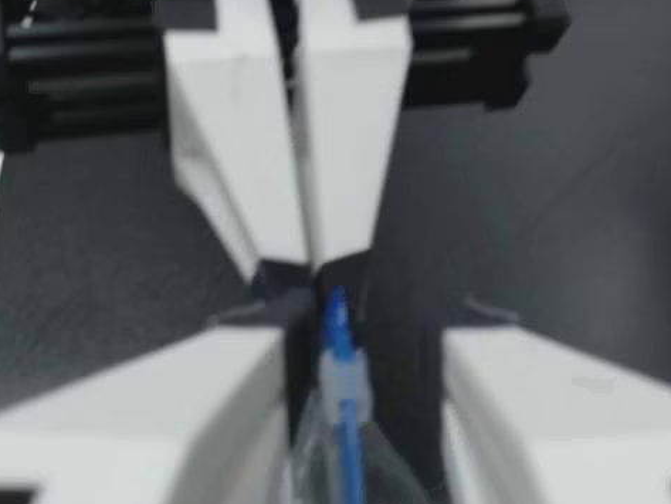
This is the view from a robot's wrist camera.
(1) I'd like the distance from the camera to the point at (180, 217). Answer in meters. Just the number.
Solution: 0.377
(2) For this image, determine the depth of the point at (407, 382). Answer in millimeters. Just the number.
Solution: 335
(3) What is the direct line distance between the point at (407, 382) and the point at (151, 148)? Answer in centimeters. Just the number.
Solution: 15.6
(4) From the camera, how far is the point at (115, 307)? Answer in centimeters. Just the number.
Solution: 35.2
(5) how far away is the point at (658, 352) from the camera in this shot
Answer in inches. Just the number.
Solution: 13.5
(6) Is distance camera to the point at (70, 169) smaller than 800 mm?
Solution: Yep
